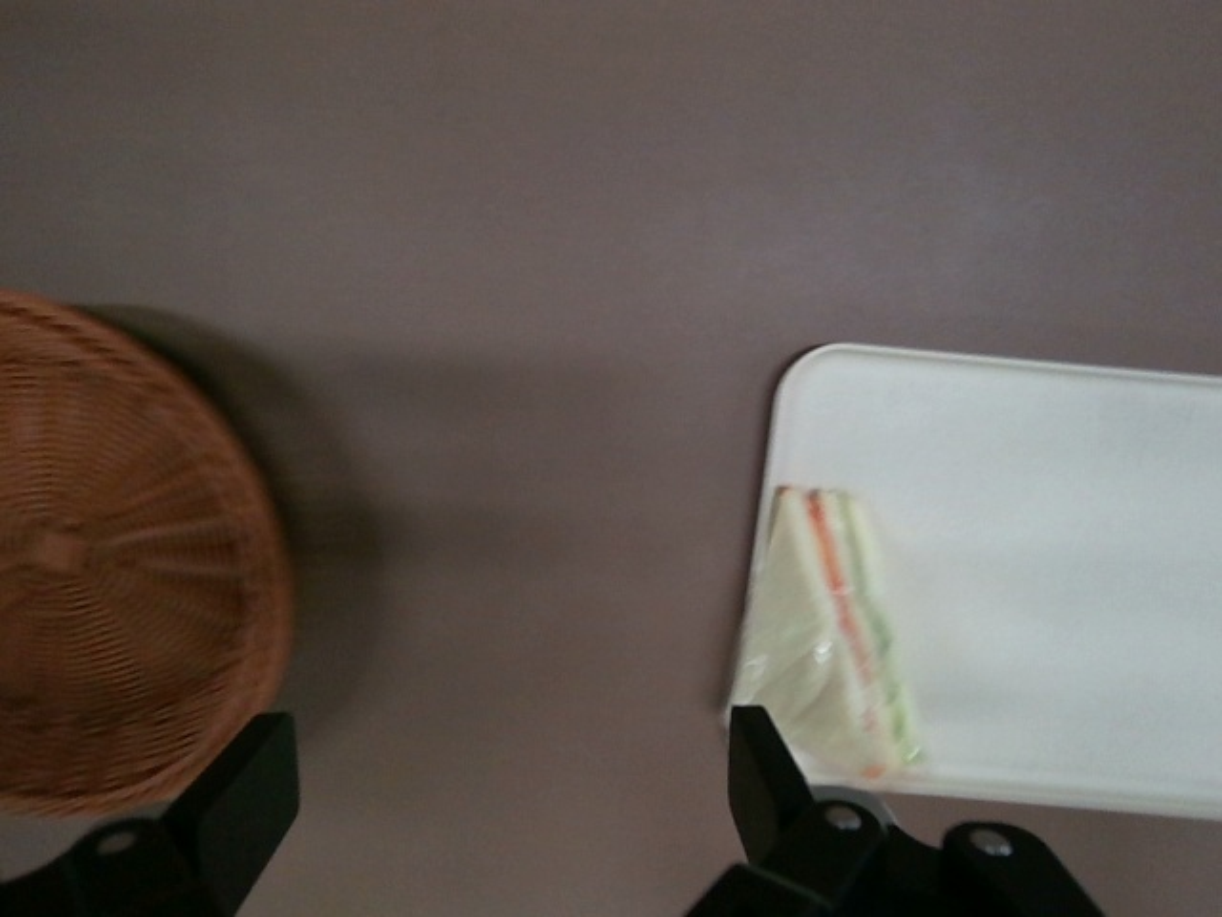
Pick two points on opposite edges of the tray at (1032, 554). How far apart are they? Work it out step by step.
Actual size ≈ 26.6 cm
Edges: (977, 795), (1015, 362)
Apparent size = √((1015 − 977)² + (795 − 362)²) = 435 px
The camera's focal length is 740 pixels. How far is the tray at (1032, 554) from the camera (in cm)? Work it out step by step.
Depth = focal length × actual size / apparent size = 740 × 26.6 / 435 = 45.3 cm
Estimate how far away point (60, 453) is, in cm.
41.2
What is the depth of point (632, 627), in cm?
44.1
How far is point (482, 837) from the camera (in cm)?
47.5
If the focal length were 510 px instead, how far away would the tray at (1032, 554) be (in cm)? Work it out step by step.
Depth = focal length × actual size / apparent size = 510 × 26.6 / 435 = 31.2 cm
